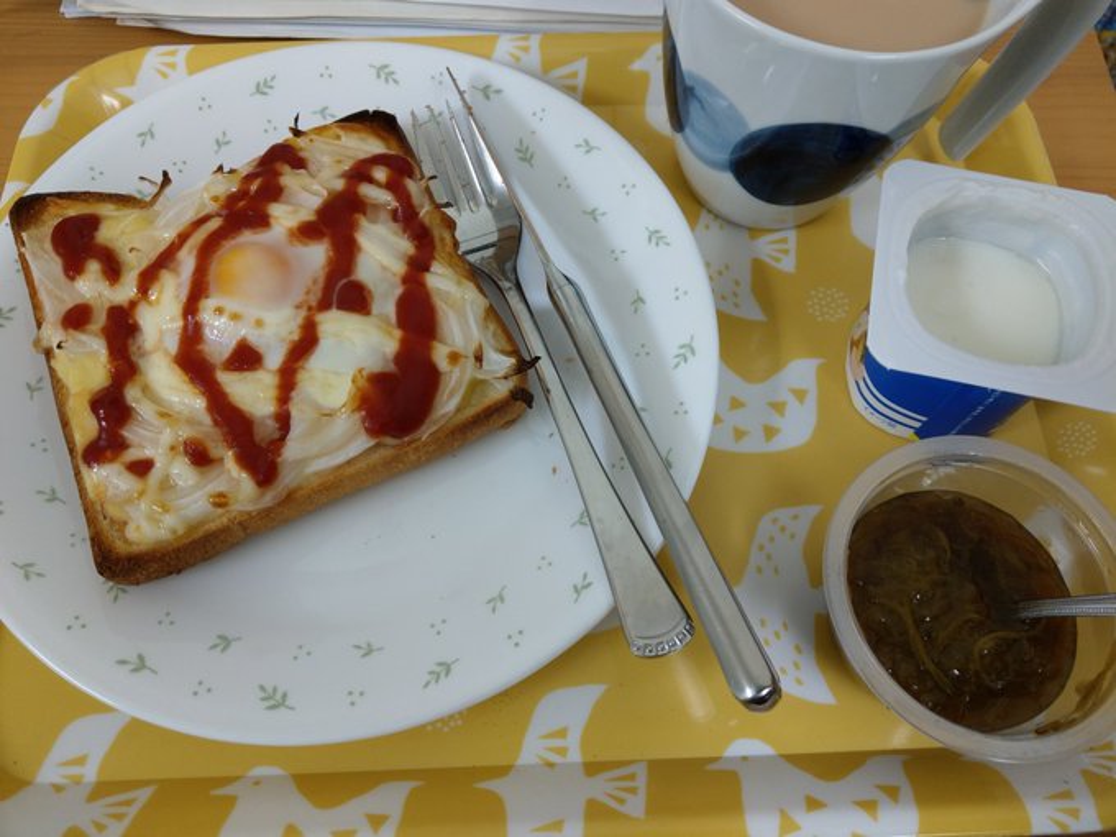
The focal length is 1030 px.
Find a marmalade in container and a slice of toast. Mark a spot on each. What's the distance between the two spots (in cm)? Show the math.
Marmalade in container: pixel (959, 608), depth ~ 26.9 cm
Slice of toast: pixel (256, 343), depth ~ 27.6 cm
Difference across the image ~ 19.8 cm
Depth difference = 27.6 - 26.9 = 0.7 cm
Total distance = sqrt(difference across the image**2 + depth difference**2) = sqrt(19.8**2 + 0.7**2) = 19.8 cm
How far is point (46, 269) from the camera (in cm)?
28.8
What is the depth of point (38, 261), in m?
0.289
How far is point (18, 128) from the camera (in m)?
0.359
